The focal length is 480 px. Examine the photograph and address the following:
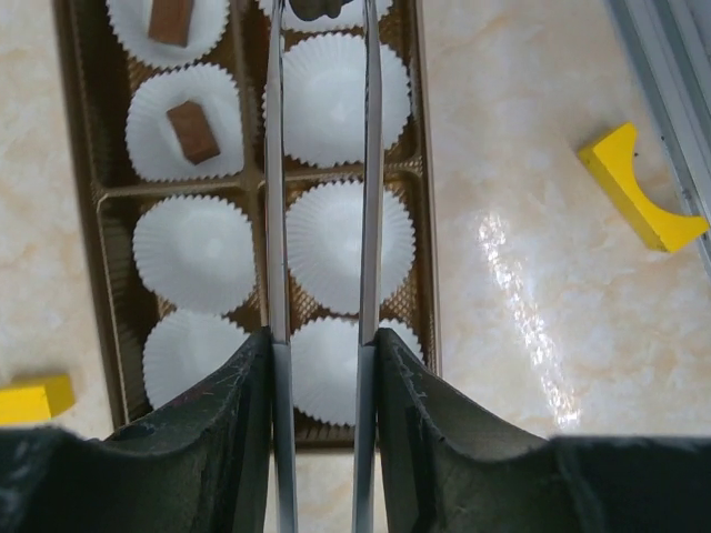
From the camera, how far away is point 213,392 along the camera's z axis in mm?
91

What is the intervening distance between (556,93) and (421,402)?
0.264 m

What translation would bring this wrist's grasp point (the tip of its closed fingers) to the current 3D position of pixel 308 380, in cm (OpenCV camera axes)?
(-2.2, 5.2, 16.1)

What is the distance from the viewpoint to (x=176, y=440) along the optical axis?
0.218 feet

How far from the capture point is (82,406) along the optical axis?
0.351m

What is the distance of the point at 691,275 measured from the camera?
296 mm

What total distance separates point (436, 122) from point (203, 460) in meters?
0.274

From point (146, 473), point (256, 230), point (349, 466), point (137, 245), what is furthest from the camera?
point (349, 466)

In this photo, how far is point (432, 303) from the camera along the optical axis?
0.866 ft

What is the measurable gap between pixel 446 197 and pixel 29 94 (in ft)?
0.969

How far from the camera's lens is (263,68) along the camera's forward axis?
286mm

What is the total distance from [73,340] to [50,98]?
172 millimetres

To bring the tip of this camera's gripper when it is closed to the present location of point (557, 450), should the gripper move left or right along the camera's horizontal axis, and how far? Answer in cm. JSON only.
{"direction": "right", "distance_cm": 2.4}

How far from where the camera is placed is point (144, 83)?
0.291m

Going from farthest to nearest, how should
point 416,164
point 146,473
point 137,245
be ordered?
point 137,245
point 416,164
point 146,473

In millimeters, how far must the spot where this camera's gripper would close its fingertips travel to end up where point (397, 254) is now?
144

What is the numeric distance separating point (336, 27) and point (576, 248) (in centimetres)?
19.6

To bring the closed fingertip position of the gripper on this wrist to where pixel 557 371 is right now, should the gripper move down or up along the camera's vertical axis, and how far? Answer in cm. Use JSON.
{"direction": "down", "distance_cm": 4.6}

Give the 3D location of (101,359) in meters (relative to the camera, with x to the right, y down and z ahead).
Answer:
(-0.153, 0.056, 0.282)

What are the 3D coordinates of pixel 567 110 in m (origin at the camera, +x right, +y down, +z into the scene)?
(0.127, -0.094, 0.292)

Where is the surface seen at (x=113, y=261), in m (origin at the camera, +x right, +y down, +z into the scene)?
(-0.148, -0.003, 0.289)

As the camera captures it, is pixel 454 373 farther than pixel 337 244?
Yes

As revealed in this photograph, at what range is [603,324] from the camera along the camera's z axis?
0.305 meters

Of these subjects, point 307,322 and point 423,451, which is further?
point 307,322

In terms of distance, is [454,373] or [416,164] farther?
[454,373]

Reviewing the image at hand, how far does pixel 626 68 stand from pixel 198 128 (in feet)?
0.856

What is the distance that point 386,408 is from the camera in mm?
120
